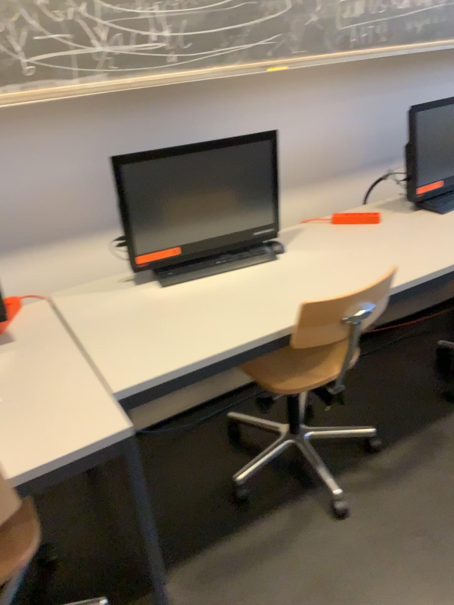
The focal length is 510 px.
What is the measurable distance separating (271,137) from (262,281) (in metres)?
0.51

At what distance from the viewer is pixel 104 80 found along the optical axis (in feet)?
5.12

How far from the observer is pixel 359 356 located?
2.50m

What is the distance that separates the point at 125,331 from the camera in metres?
1.45

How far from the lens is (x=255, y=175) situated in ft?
5.86

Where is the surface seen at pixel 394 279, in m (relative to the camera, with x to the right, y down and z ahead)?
(0.52, -0.05, 1.55)

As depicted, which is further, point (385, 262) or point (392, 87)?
point (392, 87)

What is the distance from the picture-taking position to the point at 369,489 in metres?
1.77

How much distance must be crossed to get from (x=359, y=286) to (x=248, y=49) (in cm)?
90

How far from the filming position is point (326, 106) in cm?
231

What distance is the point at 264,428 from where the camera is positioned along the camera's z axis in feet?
6.74

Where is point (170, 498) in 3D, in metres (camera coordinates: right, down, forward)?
(-0.20, 0.73, 1.82)

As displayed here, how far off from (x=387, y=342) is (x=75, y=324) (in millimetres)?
1678

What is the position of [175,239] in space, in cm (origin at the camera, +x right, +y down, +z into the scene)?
(-18, -20, 175)

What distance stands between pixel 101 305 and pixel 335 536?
1.05 metres

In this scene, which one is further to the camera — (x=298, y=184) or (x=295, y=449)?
(x=298, y=184)

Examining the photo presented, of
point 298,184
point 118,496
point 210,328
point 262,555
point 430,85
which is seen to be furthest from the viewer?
point 430,85

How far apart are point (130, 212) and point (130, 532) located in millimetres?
1073

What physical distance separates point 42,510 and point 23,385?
0.74 meters

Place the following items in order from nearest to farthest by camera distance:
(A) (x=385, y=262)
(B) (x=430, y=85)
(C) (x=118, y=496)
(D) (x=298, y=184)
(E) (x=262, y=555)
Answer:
(E) (x=262, y=555) → (A) (x=385, y=262) → (C) (x=118, y=496) → (D) (x=298, y=184) → (B) (x=430, y=85)

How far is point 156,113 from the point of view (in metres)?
1.93

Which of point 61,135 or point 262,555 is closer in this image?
point 262,555

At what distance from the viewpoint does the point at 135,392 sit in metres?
1.23
